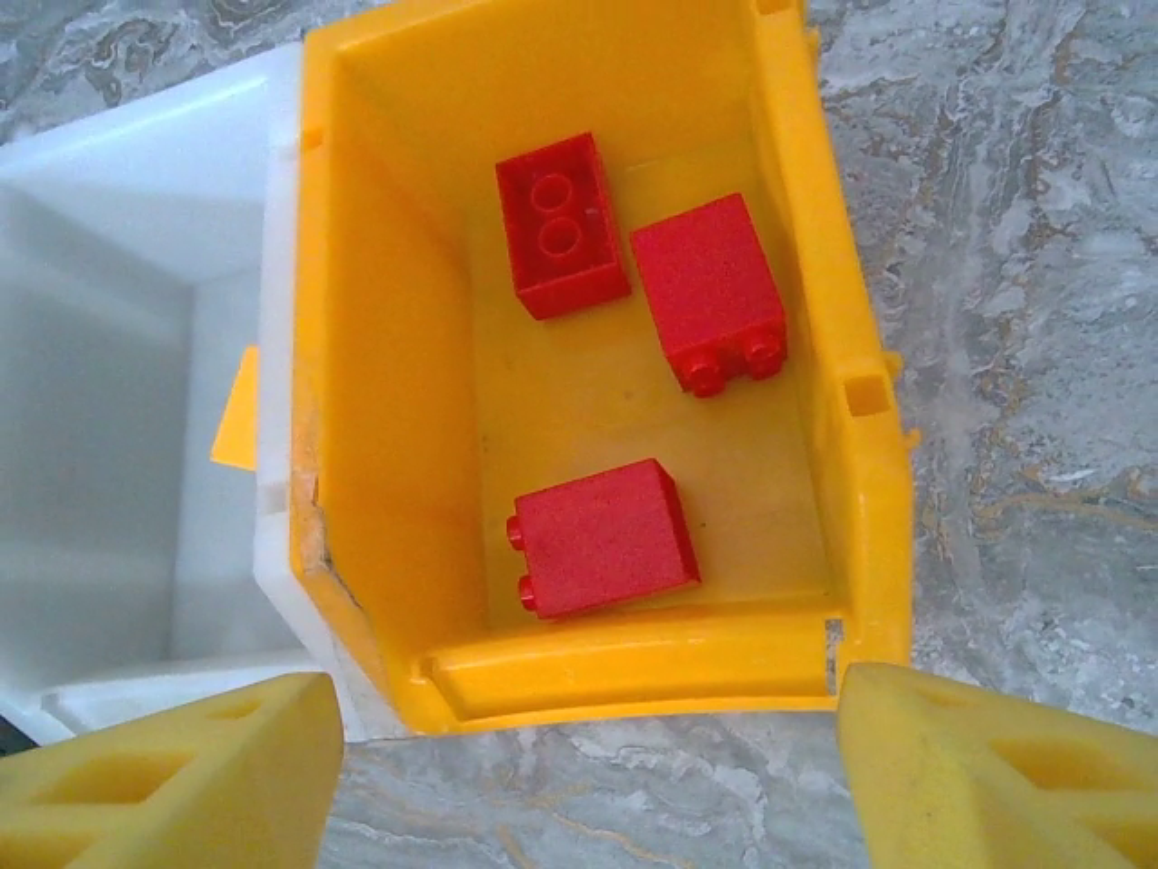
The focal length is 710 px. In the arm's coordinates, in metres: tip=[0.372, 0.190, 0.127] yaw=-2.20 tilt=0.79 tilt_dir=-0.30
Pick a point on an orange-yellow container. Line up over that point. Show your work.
Orange-yellow container: at (634, 679)
Spot straight below the gripper: (690, 680)
Gap right in the image ≈ -0.013 m
Gap up in the image ≈ 0.001 m
Image right, in the arm's axes = (cos(yaw), sin(yaw)) = (cos(-2.20), sin(-2.20)) = (-0.589, -0.808)
Image up, in the arm's axes = (-sin(yaw), cos(yaw)) = (0.808, -0.589)
Move = gap right * image right + gap up * image up = -0.013 * (-0.589, -0.808) + 0.001 * (0.808, -0.589) = (0.008, 0.010) m
Goal = tip + move = (0.372, 0.190) + (0.008, 0.010) = (0.380, 0.200) m
Distance to move = sqrt(0.008^2 + 0.010^2) = 0.013 m
Lined up to begin with (within 0.02 m)? 0.013 < 0.02, so yes
